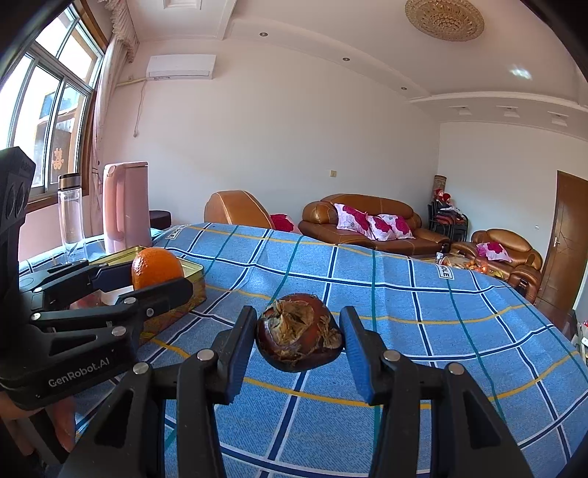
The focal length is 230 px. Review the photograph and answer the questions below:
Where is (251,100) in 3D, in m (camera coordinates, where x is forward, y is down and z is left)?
(2.164, -1.782, 0.528)

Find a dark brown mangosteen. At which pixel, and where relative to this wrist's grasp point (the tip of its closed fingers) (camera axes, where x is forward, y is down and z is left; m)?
[300,336], offset (-0.031, 0.002, 0.000)

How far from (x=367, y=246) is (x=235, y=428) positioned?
7.424ft

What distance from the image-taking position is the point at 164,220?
182.5cm

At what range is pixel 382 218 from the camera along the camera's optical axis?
2.749 meters

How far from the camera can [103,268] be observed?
4.63 inches

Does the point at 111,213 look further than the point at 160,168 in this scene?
No

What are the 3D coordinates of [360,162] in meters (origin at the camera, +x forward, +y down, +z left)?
(2.995, -1.308, -0.926)

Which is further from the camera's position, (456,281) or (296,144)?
(296,144)

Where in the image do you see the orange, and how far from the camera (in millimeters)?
(157, 267), 127 millimeters

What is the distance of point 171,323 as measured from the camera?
25.4 cm

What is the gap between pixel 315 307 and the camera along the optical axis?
0.359ft

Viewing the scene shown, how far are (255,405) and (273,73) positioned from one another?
10.042ft

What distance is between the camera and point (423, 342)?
255 mm

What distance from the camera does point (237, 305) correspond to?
32.1cm

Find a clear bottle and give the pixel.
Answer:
[71, 213]

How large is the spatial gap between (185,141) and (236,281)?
2.372 m

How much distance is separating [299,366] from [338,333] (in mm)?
25

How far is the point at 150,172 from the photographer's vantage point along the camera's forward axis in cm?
199.5

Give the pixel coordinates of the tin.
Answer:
[191,279]

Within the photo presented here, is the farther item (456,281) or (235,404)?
(456,281)
